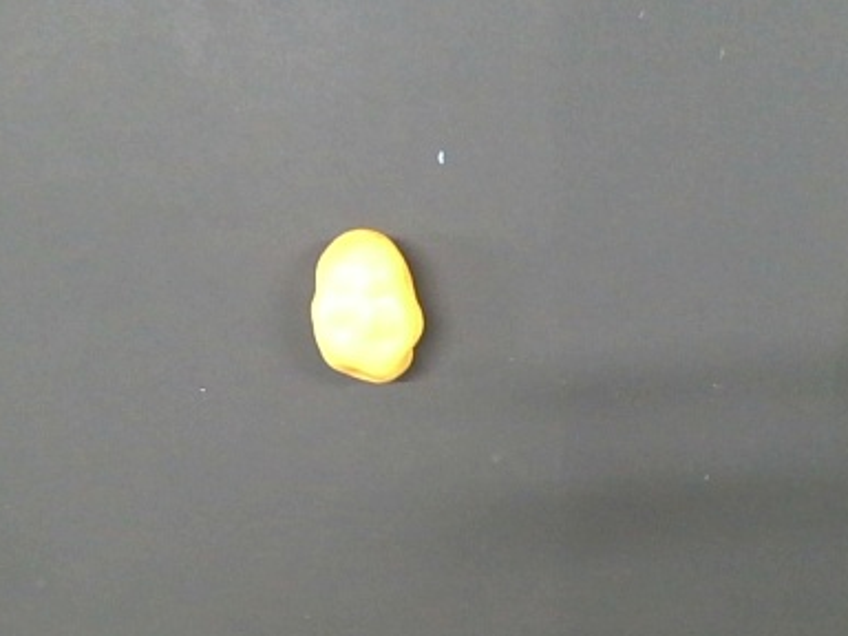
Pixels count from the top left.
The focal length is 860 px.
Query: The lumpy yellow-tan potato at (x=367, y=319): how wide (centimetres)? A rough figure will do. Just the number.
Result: 7
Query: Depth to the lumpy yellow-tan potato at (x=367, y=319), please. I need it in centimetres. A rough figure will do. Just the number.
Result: 51
